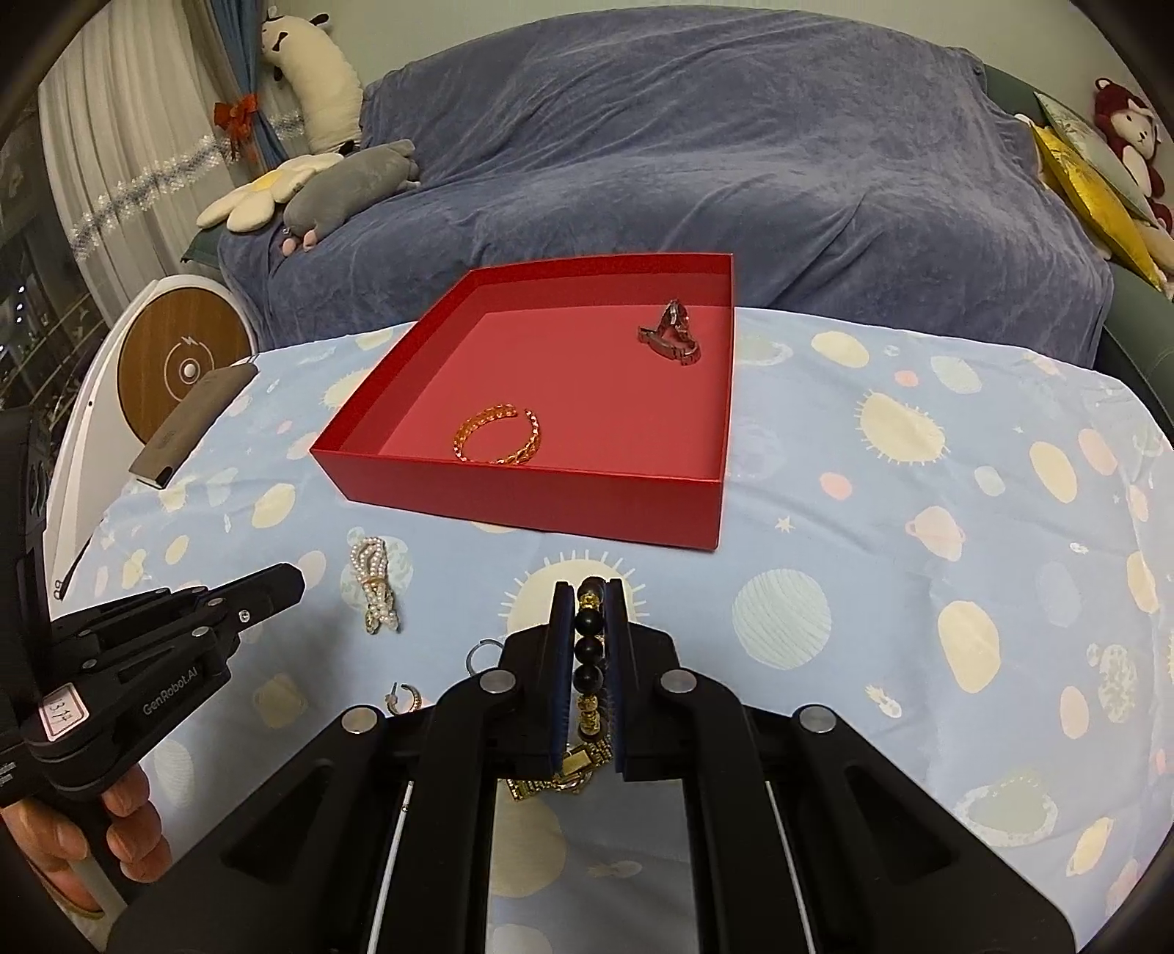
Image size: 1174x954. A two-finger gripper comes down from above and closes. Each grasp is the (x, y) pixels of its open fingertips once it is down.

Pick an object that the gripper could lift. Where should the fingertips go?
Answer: [[643, 354], [707, 332]]

